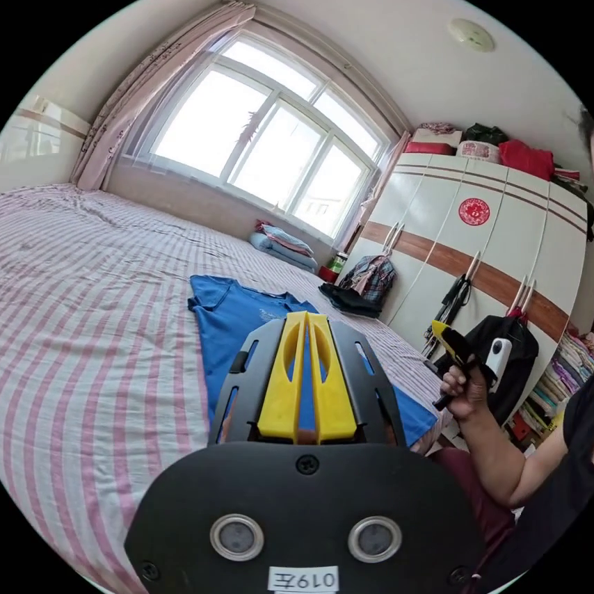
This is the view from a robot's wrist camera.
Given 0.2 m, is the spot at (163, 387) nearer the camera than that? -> No.
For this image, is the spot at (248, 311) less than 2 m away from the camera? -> Yes.
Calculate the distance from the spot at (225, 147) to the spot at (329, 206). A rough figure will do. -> 3.1 m.
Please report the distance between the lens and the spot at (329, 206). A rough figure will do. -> 5.1 m.
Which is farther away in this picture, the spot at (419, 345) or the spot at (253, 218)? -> The spot at (253, 218).
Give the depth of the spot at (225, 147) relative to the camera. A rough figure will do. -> 3.1 m.
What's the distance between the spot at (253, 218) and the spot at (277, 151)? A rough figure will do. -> 1.7 m.
